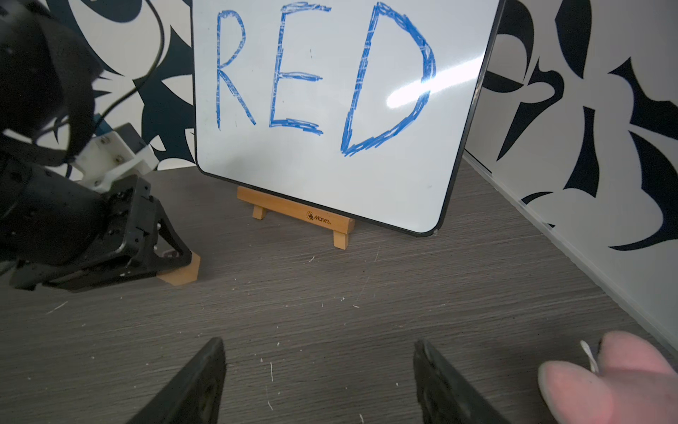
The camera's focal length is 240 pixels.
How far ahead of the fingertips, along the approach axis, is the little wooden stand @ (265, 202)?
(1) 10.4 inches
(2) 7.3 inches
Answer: 1
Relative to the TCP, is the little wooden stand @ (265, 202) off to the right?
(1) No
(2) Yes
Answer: 1
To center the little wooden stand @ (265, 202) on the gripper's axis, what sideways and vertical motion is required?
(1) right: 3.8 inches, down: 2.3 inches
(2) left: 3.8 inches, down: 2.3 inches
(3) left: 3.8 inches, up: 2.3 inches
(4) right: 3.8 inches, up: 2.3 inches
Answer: 2
